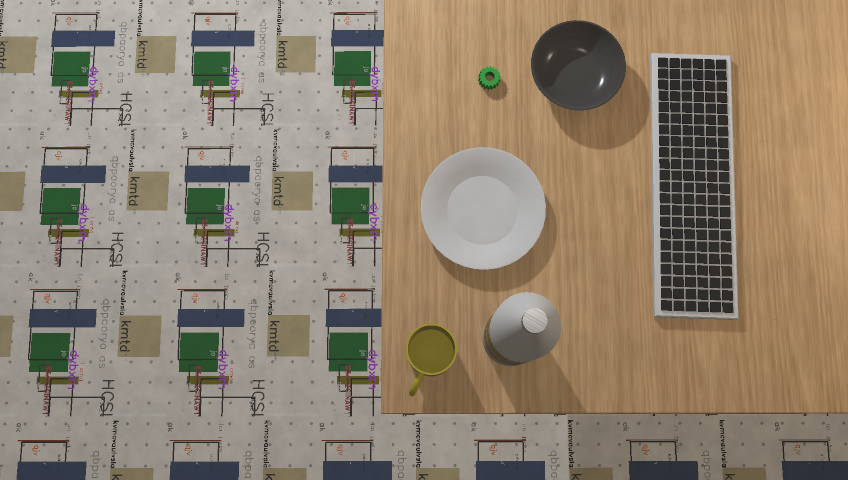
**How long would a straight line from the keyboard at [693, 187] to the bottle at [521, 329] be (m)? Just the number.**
0.5

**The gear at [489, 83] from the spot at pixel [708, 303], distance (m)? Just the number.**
0.5

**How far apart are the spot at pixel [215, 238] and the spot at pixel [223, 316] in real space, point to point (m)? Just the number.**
0.2

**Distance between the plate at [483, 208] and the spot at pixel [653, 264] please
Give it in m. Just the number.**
0.3

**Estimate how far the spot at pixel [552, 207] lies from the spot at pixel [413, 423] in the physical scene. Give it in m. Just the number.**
0.8

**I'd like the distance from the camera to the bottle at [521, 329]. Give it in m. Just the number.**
1.1

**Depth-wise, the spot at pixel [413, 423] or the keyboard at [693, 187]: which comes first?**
keyboard at [693, 187]

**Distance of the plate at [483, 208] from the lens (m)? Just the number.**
1.4

